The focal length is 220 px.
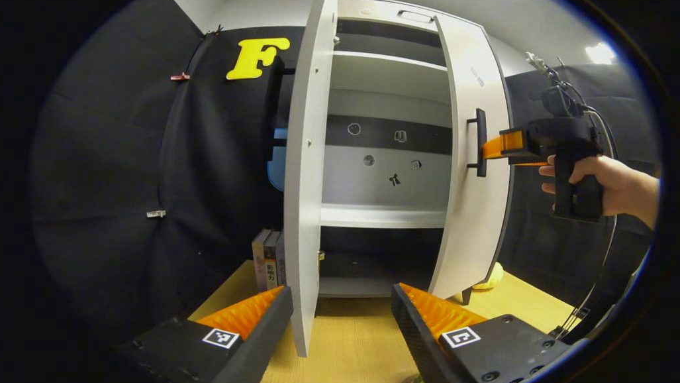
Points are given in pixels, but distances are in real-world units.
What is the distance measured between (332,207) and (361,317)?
15.02 inches

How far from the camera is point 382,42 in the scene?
53.0 centimetres

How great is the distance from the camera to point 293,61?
81.8 centimetres

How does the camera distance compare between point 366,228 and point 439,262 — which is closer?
point 439,262

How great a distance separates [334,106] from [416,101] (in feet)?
1.024

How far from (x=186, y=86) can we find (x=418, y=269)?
1.272 meters

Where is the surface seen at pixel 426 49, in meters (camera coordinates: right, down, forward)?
(0.301, -0.558, 0.530)

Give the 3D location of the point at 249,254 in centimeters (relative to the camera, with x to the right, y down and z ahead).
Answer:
(-40.9, 32.7, 86.2)

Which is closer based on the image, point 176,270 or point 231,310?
point 231,310

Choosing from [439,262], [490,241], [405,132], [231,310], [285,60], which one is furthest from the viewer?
[285,60]

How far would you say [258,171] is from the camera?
0.836m

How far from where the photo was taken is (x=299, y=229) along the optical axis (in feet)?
0.620

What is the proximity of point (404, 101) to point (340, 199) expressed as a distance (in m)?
0.476

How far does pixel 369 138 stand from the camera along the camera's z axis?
0.710 m

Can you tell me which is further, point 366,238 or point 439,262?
point 366,238

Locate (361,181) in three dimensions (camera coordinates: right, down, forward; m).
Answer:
(0.076, -0.038, 0.730)

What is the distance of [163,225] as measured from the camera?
69.8 cm

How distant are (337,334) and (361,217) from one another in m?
0.358

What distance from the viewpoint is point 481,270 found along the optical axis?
1.331 ft

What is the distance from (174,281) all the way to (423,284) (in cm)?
114.3

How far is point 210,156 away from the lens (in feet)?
2.550

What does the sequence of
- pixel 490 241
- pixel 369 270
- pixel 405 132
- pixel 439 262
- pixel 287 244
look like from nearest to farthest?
pixel 287 244
pixel 439 262
pixel 490 241
pixel 369 270
pixel 405 132

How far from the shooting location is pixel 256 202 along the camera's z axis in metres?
0.846
